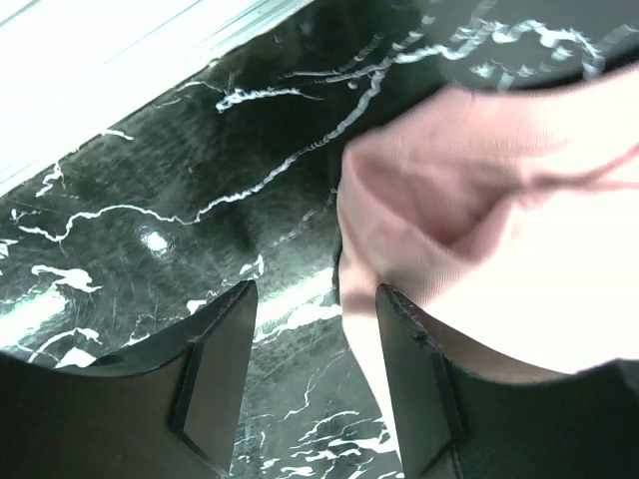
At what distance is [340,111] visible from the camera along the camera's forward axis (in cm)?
13.6

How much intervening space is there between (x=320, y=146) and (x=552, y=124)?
84 mm

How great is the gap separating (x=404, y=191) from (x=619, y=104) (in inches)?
3.24

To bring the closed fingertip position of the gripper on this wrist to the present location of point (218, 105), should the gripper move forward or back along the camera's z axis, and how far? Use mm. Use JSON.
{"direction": "back", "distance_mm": 21}

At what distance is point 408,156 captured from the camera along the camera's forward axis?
0.142m

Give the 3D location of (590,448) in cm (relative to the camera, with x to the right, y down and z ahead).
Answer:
(2.8, 2.1, 4.0)

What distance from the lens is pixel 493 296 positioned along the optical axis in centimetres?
16.8

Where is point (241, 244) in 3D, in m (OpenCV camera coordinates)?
(-0.032, 0.001, 0.157)

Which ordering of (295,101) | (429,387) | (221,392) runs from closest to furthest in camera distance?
(429,387), (221,392), (295,101)

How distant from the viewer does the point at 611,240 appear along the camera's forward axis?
16.7cm

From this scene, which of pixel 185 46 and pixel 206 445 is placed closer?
pixel 206 445

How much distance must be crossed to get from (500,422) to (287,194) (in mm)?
112

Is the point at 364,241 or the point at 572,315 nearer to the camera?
the point at 364,241

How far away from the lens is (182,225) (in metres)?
0.149

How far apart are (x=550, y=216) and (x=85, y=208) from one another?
0.177m

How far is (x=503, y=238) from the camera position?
14.7cm

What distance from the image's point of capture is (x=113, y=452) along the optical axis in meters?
0.056

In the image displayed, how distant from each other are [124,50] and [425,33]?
0.311ft

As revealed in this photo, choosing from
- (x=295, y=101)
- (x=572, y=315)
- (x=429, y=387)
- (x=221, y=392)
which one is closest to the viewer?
(x=429, y=387)

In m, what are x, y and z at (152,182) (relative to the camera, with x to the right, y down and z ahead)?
(-0.060, -0.022, 0.138)

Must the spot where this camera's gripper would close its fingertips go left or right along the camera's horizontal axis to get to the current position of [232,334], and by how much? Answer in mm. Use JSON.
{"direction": "left", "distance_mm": 24}

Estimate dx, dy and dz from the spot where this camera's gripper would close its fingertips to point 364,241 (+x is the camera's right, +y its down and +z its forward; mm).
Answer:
(19, -20, 0)

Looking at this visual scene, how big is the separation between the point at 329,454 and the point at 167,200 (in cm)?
19.6

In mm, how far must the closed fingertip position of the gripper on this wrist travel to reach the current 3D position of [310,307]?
33

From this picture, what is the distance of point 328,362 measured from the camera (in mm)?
203

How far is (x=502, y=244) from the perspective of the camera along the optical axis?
0.147m

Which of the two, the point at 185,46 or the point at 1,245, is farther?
the point at 1,245
